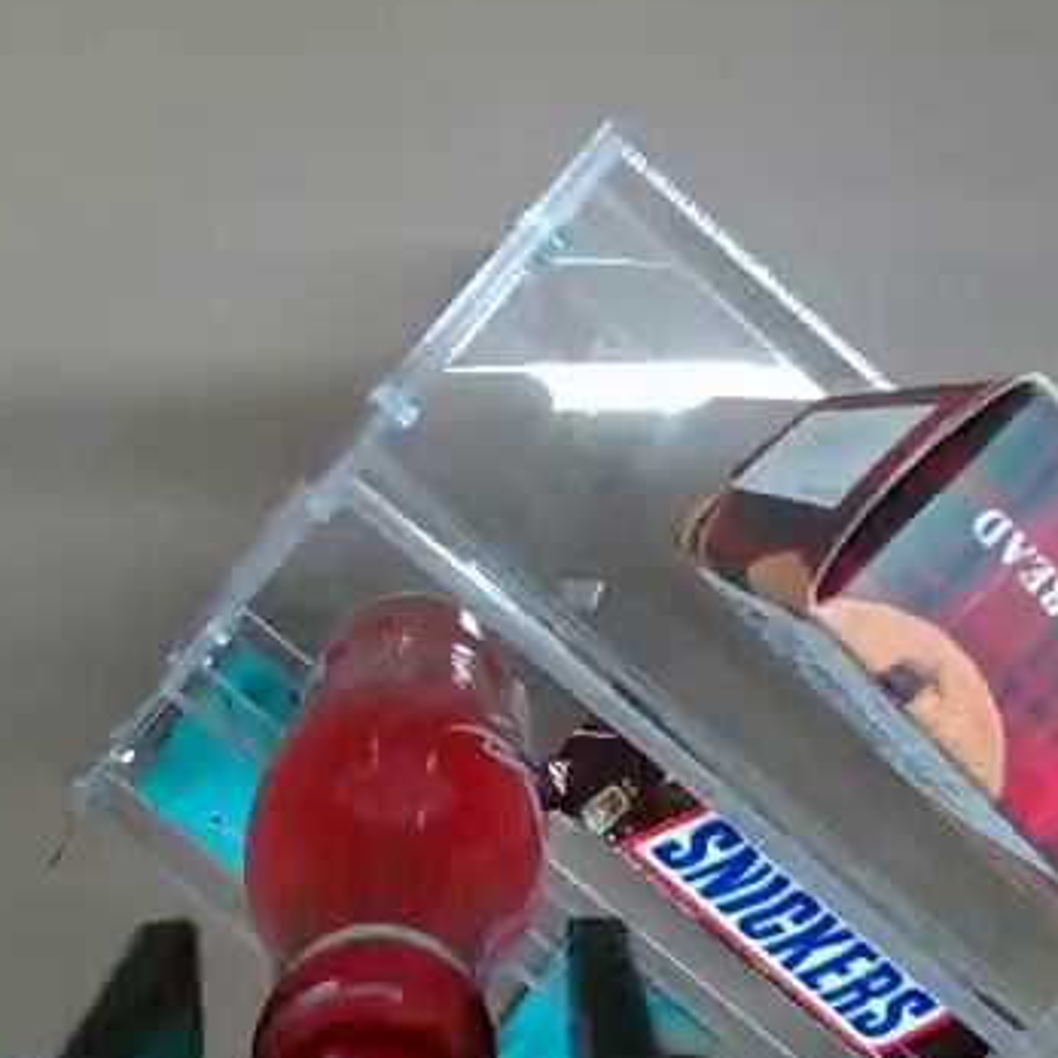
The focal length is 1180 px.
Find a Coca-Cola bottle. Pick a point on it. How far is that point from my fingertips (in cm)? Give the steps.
Where the fingertips would meet: pixel (390, 961), depth ~ 15.6 cm
Coca-Cola bottle: pixel (391, 849), depth ~ 16.4 cm
Forward = object depth - fingertip depth = 16.4 - 15.6 = 0.8 cm
Right of the fingertips ~ 0.0 cm
Down from the fingertips ~ -1.3 cm
Distance = sqrt(forward**2 + right**2 + down**2) = sqrt(0.8**2 + 0.0**2 + (-1.3)**2) = 1.5 cm
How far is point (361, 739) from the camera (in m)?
0.187
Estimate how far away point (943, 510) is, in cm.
14.7
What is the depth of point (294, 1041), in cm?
12.5
